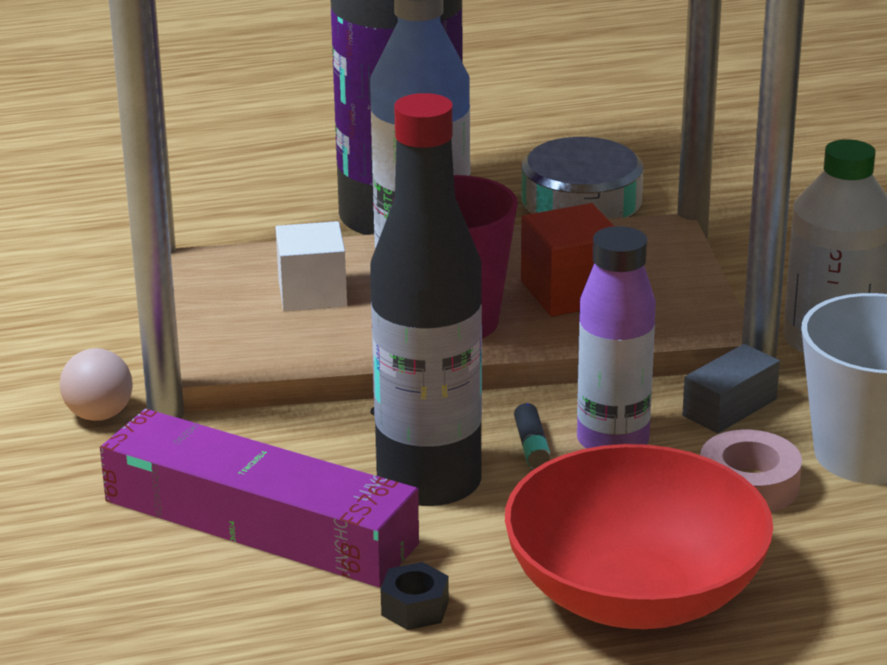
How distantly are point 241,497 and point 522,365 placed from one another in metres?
0.226

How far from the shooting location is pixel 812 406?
3.986 ft

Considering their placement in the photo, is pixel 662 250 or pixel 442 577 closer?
pixel 442 577

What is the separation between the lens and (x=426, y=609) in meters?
1.101

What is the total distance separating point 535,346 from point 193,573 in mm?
281

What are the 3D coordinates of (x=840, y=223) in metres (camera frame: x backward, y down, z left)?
(-1.287, -0.065, -0.238)

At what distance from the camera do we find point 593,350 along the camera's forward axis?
1.211 m

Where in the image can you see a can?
[582,176]

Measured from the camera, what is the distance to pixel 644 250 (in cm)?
118.8

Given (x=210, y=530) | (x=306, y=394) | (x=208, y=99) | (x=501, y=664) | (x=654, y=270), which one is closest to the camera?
(x=501, y=664)

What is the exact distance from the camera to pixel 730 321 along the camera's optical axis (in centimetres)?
133.8

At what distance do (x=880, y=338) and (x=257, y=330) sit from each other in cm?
38.0

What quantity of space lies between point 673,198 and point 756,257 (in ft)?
0.844

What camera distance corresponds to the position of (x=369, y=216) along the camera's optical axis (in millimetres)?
1472

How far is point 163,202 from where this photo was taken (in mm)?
1209

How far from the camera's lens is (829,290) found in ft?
4.291

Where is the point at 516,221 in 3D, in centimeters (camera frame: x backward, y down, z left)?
(-149.7, -7.8, -5.1)

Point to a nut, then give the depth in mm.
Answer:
(415,595), 1101 mm
